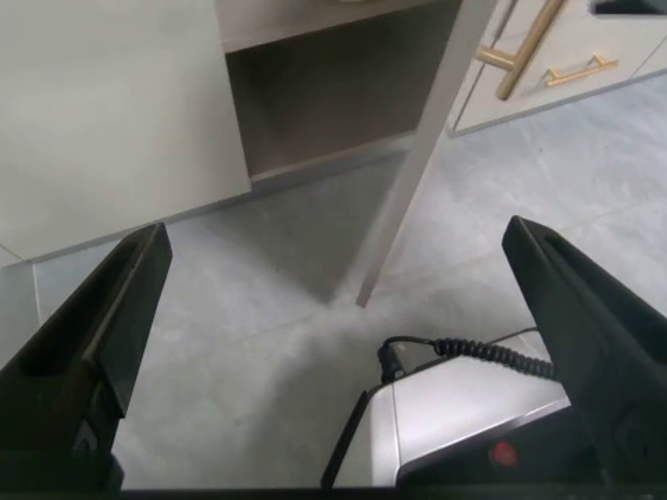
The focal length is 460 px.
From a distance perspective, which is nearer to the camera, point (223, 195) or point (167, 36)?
point (167, 36)

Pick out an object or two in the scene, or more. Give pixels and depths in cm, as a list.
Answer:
- shelf (321, 63): 88.8 cm

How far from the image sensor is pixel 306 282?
852mm

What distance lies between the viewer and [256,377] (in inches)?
30.40

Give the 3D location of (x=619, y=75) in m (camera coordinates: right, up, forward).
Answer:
(0.557, 0.341, 0.923)

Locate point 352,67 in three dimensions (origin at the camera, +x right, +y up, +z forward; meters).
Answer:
(0.034, 0.355, 0.890)

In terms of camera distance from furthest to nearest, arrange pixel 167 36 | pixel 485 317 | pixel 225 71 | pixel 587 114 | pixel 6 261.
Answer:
1. pixel 587 114
2. pixel 485 317
3. pixel 6 261
4. pixel 225 71
5. pixel 167 36

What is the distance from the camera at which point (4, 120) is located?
1.560ft

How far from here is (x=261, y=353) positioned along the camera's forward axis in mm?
791

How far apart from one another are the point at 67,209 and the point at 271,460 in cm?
49.8

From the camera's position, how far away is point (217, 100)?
57.8 centimetres

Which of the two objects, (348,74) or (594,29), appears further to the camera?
(348,74)

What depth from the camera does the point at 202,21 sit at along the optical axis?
18.55 inches

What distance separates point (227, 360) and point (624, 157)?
922mm

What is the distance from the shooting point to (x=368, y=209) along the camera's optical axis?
91.9 cm

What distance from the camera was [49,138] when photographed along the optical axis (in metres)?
0.521

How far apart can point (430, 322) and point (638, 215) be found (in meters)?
0.498

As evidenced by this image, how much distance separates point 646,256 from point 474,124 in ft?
1.393
